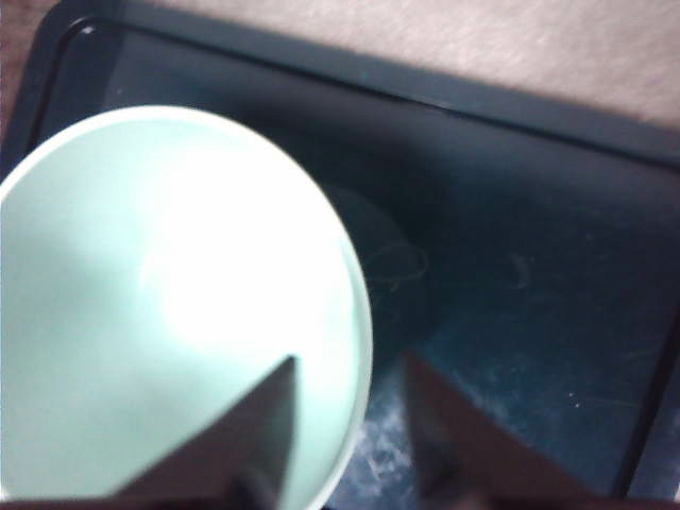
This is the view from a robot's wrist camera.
estimated depth of the surface at (317, 61) (inches): 7
the surface at (56, 45) distance from the surface at (309, 259) (inches): 6
nearer the camera, the surface at (309, 259) or the surface at (56, 45): surface at (309, 259)
est. distance the surface at (167, 242) to the surface at (507, 277) (inches): 5
direct distance the surface at (468, 436)–the surface at (317, 61) (inches): 5
the surface at (452, 286) depth (inches): 6
